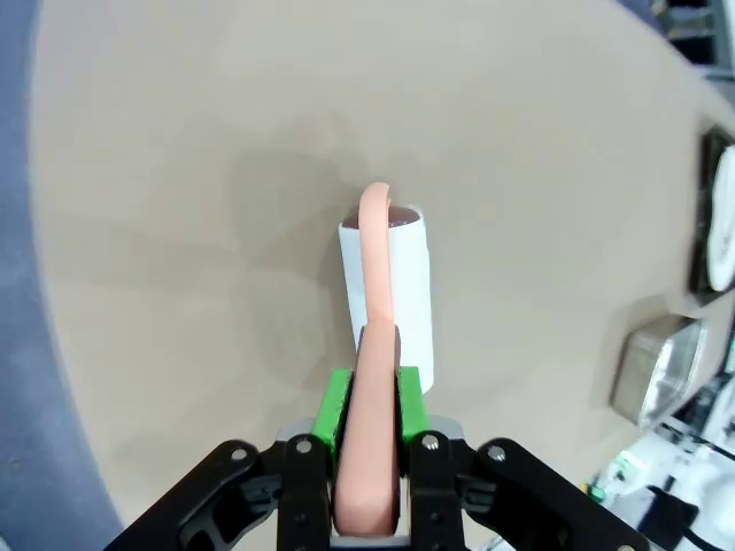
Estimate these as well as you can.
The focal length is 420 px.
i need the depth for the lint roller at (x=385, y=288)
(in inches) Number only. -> 7
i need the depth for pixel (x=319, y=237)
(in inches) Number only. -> 9
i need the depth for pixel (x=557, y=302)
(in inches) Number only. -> 13
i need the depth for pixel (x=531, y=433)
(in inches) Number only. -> 15
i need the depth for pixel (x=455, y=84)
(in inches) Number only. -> 9
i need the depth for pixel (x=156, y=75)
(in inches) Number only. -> 6
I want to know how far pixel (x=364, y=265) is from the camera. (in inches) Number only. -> 7
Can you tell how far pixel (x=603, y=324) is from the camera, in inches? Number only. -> 15
